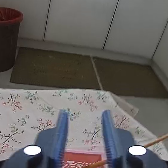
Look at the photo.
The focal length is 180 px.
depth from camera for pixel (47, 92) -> Around 49.9 centimeters.
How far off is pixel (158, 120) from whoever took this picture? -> Around 93.2 centimeters.
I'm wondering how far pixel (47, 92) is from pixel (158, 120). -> Around 68.7 centimeters.
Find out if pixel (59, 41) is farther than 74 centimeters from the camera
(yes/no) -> Yes.
